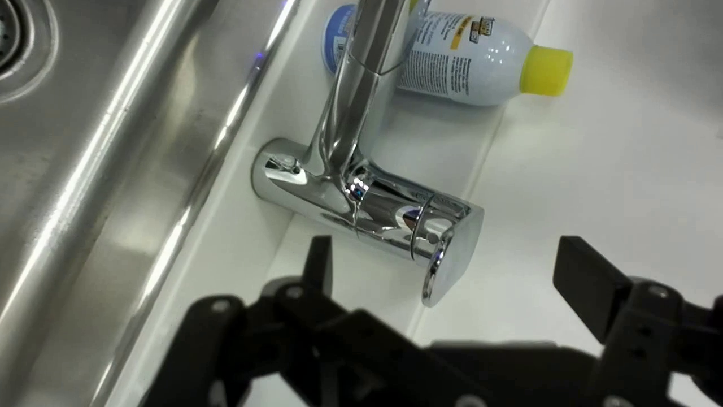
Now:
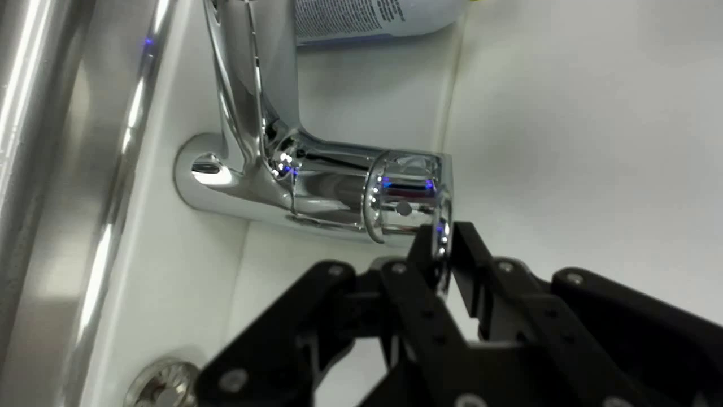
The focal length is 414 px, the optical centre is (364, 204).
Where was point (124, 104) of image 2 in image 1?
[227, 105]
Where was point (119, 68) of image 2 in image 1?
[225, 71]
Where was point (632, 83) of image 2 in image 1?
[627, 183]
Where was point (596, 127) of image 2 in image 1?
[592, 209]
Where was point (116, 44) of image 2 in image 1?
[226, 50]
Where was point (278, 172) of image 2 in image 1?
[350, 191]
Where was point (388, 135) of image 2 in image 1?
[429, 174]
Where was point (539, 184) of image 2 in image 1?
[540, 242]
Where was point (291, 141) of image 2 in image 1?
[363, 170]
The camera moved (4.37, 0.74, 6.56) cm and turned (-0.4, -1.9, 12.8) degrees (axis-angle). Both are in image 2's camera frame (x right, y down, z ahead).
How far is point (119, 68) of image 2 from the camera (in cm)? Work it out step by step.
Same point in image 1: (225, 71)
Lens distortion: small
Corrected for the turn = (225, 71) rotated by (0.4, 1.9, -12.8) degrees = (214, 102)
Parallax in x = 214 - 119 = 95 px
Pixels from centre = 214 - 364 = -150 px
Depth = (focal length * move right - pixels from centre * move ahead) / parallax = (414 * 4.37 - (-150) * 6.56) / 95 = (1809.18 - (-984)) / 95 = 2793.18 / 95 = 29.4 cm
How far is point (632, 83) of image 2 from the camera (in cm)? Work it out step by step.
Same point in image 1: (627, 183)
Lens distortion: small
Corrected for the turn = (627, 183) rotated by (0.4, 1.9, -12.8) degrees = (635, 119)
Parallax in y = 119 - 83 = 36 px
Pixels from centre = 119 - 204 = -85 px
Depth = (focal length * move down - pixels from centre * move ahead) / parallax = (414 * 0.74 - (-85) * 6.56) / 36 = (306.36 - (-557.6)) / 36 = 863.96 / 36 = 24.0 cm
